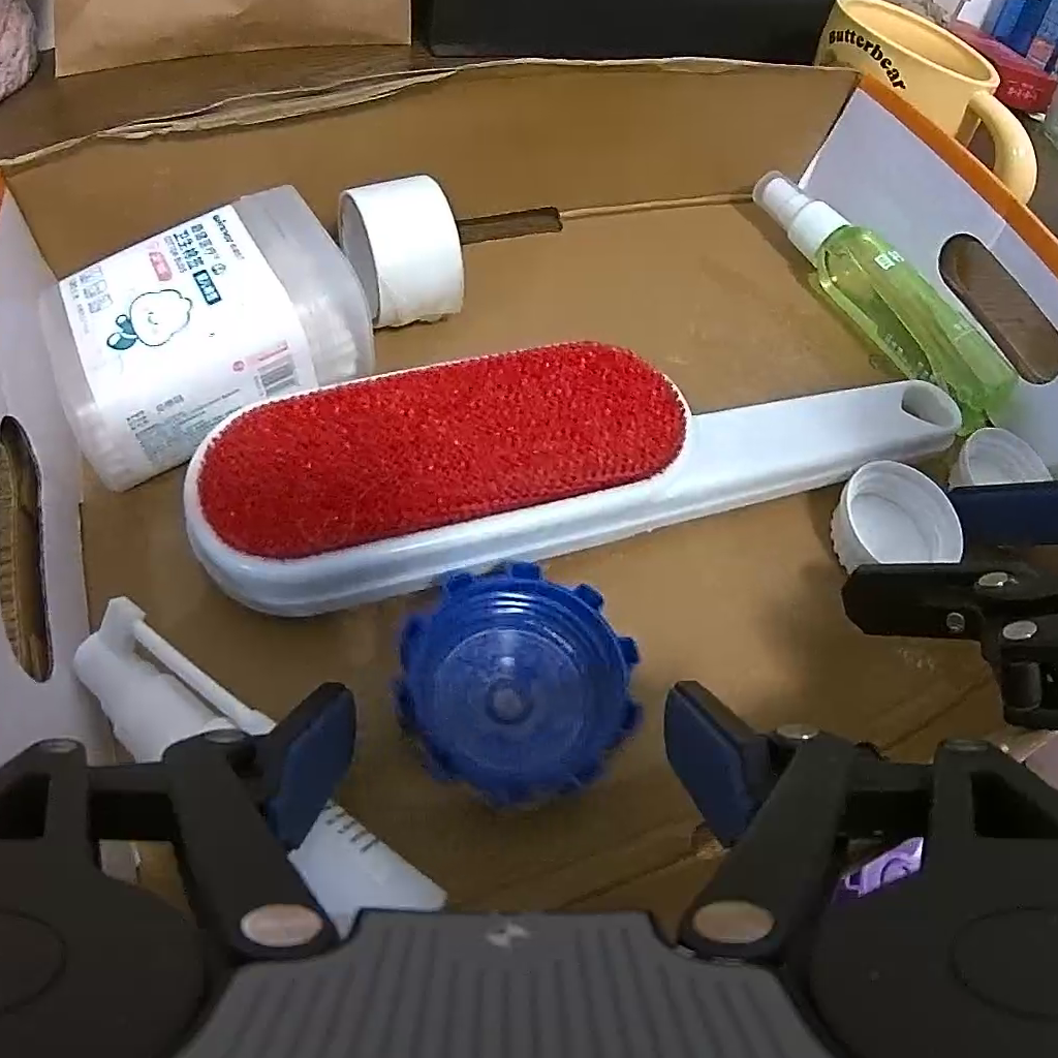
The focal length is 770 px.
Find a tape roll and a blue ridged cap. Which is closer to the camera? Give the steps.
Tape roll: at (402, 246), depth: about 20.6 cm
Blue ridged cap: at (512, 685), depth: about 15.0 cm
Compare the depths: 15.0 < 20.6
Answer: blue ridged cap
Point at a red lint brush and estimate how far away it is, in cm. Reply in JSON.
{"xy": [443, 453], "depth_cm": 18.2}
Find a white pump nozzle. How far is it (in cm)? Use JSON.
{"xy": [154, 680], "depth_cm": 15.0}
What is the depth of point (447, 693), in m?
0.149
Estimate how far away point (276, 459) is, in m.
0.176
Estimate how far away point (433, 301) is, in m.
0.219
